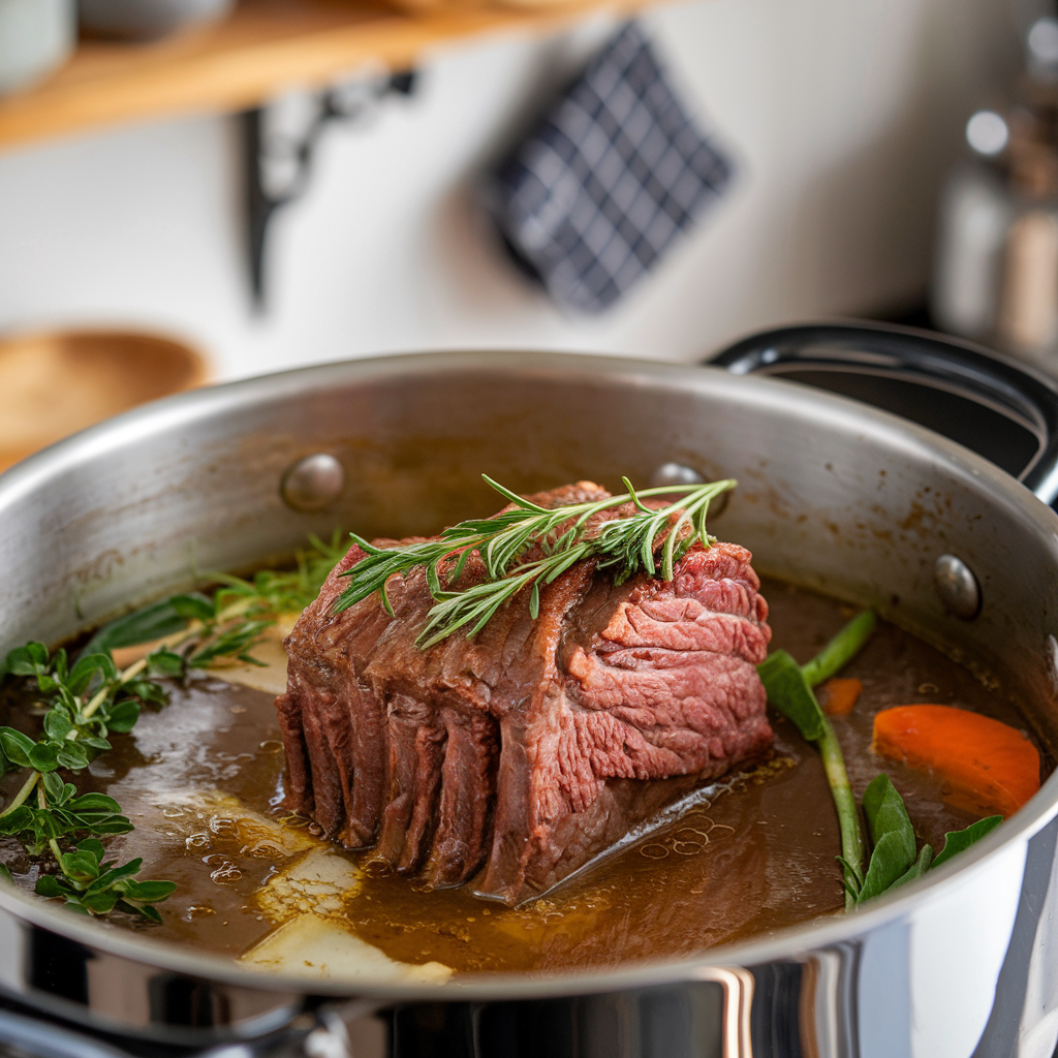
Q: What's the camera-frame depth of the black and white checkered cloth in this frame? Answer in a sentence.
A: Judging by eye, the black and white checkered cloth is 47.8 inches from the camera.
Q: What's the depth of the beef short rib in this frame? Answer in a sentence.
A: Judging by eye, the beef short rib is 20.6 inches from the camera.
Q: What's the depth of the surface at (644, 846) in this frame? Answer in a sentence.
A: Judging by eye, the surface at (644, 846) is 22.0 inches from the camera.
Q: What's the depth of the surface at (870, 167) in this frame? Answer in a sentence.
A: Judging by eye, the surface at (870, 167) is 57.8 inches from the camera.
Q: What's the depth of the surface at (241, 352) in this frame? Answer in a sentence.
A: Judging by eye, the surface at (241, 352) is 45.0 inches from the camera.
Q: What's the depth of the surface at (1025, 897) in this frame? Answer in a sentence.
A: Judging by eye, the surface at (1025, 897) is 18.8 inches from the camera.
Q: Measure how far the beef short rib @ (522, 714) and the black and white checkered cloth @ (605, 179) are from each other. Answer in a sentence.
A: A straight line from the beef short rib @ (522, 714) to the black and white checkered cloth @ (605, 179) would be 29.0 inches long.
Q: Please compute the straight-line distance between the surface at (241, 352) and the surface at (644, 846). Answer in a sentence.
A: The segment joining the surface at (241, 352) and the surface at (644, 846) has a length of 25.3 inches.
